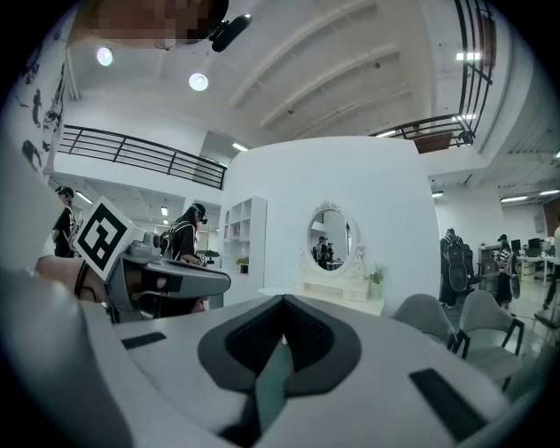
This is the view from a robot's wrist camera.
From where the picture was taken, the spot at pixel <244, 129> is about 4.07 meters away.
The z-distance from the camera to the spot at pixel <177, 172> is 2.84 meters.
Along the camera's viewing axis, the spot at pixel <321, 256> is 1.25 meters out.
The additional distance from the camera to the spot at pixel <307, 222>, beyond the spot at pixel <343, 245>, is 0.28 meters.
Given the spot at pixel <313, 201> and the spot at pixel <340, 208>, the farther one from the lens is the spot at pixel <313, 201>.
The vector from the spot at pixel <340, 208> to the spot at pixel <307, 222> has a length of 0.38 meters.
Taking depth into account, the spot at pixel <321, 256> and the spot at pixel <244, 129> are 4.90 meters apart.
